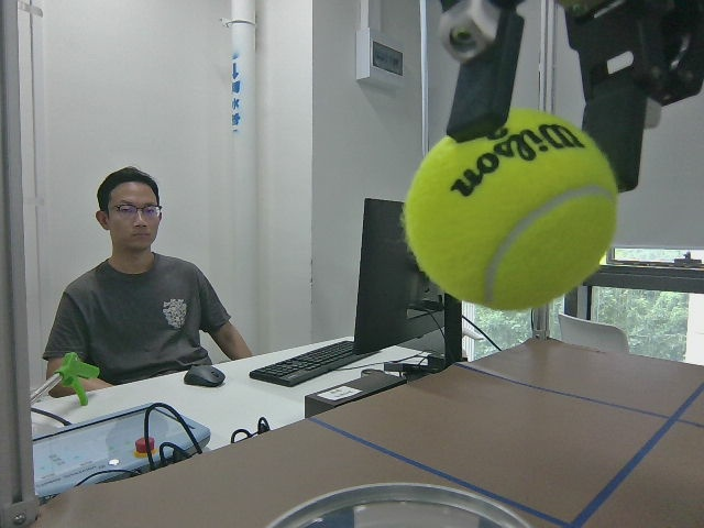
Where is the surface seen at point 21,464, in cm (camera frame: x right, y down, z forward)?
(-31.3, 18.8, 48.0)

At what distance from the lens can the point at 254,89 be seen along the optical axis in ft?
8.205

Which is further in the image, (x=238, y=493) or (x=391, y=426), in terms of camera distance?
(x=391, y=426)

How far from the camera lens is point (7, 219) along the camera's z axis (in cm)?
45.3

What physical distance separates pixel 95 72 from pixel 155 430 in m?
1.836

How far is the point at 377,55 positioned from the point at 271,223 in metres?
1.006

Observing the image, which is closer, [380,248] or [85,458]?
[85,458]

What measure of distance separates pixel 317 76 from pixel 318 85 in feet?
0.128

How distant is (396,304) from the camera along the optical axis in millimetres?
1121

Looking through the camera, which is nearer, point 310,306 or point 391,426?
point 391,426

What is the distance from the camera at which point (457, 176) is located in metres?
0.154

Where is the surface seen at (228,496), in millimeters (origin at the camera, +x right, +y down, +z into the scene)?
(-133, 248, 548)

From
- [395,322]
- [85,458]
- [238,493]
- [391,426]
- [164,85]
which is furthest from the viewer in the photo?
[164,85]

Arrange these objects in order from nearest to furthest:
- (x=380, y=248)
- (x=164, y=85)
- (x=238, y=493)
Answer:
1. (x=238, y=493)
2. (x=380, y=248)
3. (x=164, y=85)

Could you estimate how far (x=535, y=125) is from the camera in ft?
0.508

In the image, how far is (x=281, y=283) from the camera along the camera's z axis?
252.6 centimetres

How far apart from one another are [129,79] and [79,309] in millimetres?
1230

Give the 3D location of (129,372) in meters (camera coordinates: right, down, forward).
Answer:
(-0.680, 0.325, 1.559)

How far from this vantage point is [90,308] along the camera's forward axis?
5.026ft

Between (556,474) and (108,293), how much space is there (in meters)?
1.397

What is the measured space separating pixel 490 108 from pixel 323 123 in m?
2.350

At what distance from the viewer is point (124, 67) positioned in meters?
2.252

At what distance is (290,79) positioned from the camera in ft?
7.926
